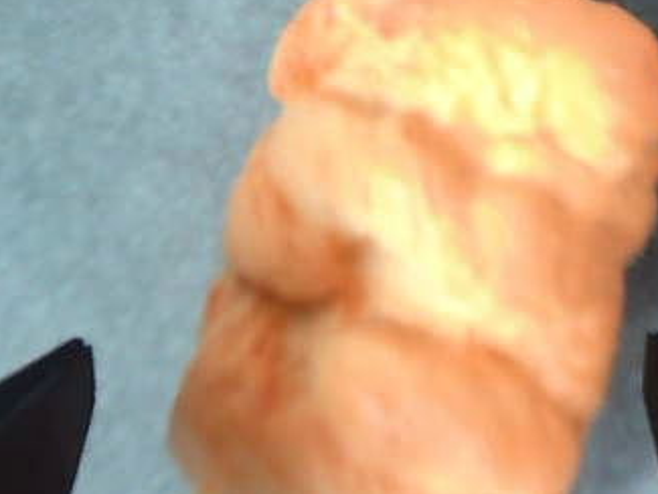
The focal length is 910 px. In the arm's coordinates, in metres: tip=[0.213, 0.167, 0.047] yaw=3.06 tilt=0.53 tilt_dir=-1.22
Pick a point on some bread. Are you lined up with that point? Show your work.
Bread: pixel (432, 272)
Where the gripper would land: (375, 366)
Offset right in the picture ≈ 0.009 m
Offset up in the picture ≈ 0.014 m
Picture right, in the arm's axes = (cos(yaw), sin(yaw)) = (cos(3.06), sin(3.06)) = (-0.997, 0.082)
Picture up, in the arm's axes = (-sin(yaw), cos(yaw)) = (-0.082, -0.997)
Move = offset right × picture right + offset up × picture up = 0.009 × (-0.997, 0.082) + 0.014 × (-0.082, -0.997) = (-0.010, -0.013) m
New position = tip + move = (0.213, 0.167) + (-0.010, -0.013) = (0.203, 0.154) m
Length of the move = √((-0.010)² + (-0.013)²) = 0.016 m
Lined up (within 0.02 m)? 0.016 < 0.02, so yes
